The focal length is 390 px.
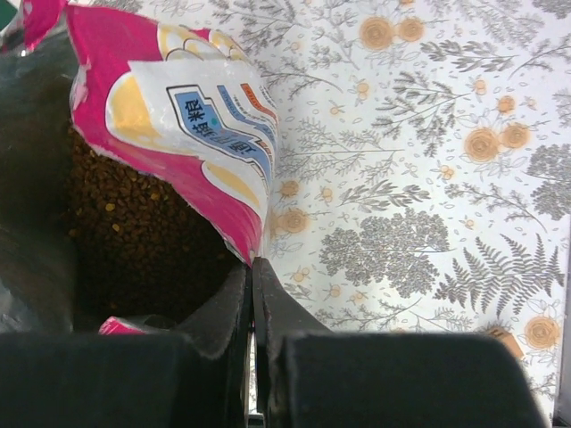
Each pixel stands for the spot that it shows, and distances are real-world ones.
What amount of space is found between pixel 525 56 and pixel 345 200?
0.272 metres

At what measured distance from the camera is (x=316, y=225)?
468 millimetres

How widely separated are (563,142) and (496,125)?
0.271ft

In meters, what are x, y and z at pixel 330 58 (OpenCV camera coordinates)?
(0.053, -0.185, 0.464)

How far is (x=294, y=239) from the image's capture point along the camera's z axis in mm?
467

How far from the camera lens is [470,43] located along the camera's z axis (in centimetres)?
47.3

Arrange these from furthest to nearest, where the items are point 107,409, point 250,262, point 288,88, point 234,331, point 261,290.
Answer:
1. point 288,88
2. point 250,262
3. point 261,290
4. point 234,331
5. point 107,409

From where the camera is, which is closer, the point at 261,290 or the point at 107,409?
the point at 107,409

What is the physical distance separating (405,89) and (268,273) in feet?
1.345

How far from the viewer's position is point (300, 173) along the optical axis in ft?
1.527

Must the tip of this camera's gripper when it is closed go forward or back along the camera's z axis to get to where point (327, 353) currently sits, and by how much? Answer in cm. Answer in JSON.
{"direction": "back", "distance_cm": 11.6}

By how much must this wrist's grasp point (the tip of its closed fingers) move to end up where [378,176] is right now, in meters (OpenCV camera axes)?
(0.123, -0.065, 0.323)

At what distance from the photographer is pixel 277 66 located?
460 mm

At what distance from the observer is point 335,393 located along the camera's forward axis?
31 millimetres

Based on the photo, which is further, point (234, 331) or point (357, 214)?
point (357, 214)

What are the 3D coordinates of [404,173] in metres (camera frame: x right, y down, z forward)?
(0.141, -0.048, 0.473)

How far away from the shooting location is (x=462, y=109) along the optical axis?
475 mm

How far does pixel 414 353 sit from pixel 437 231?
47.5 cm

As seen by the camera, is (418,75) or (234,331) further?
(418,75)

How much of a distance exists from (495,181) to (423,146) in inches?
3.80

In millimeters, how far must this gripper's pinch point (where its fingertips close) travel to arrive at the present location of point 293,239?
320

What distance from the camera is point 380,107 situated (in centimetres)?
46.9

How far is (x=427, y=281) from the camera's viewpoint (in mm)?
478

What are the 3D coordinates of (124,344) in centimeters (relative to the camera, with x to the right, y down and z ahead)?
(-1.4, 1.2, 3.3)

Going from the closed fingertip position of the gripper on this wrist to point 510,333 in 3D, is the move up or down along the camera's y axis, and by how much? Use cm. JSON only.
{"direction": "down", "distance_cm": 12.5}

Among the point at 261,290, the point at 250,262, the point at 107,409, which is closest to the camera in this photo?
the point at 107,409

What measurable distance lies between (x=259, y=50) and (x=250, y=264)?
0.387m
